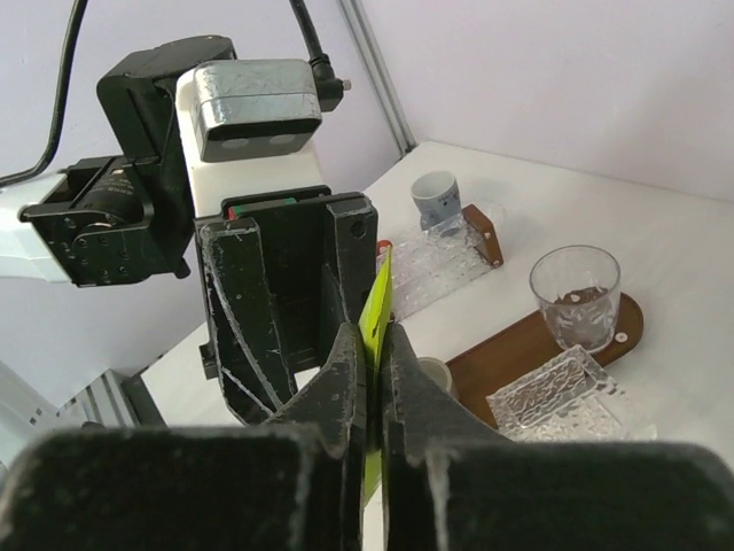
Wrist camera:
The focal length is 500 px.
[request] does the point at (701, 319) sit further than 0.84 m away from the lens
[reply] No
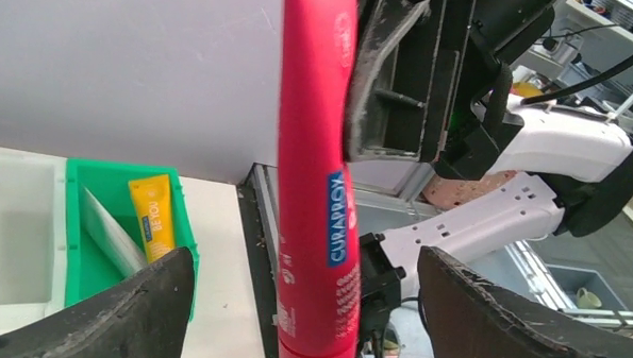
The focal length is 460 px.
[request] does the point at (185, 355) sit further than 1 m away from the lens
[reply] No
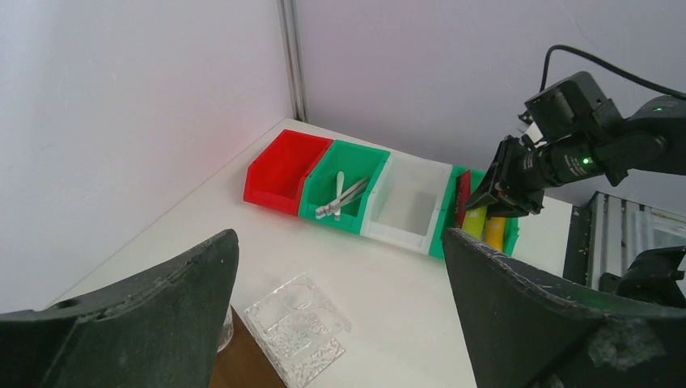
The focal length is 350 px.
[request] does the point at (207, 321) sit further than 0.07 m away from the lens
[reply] Yes
